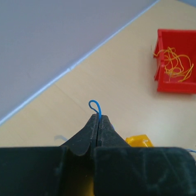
Query: How far apart are the surface at column 175, row 129 and the surface at column 143, row 78 in real space, point to point in inches?
Result: 6.5in
Query: Which of these two is further from the camera: the surface at column 184, row 64, the surface at column 18, row 10?
Result: the surface at column 184, row 64
Query: I'd like the distance from the camera to the surface at column 109, row 19. Use inches.
Result: 20.1in
Query: What distance separates the surface at column 123, row 103 from the camera in inches?
Result: 16.8in
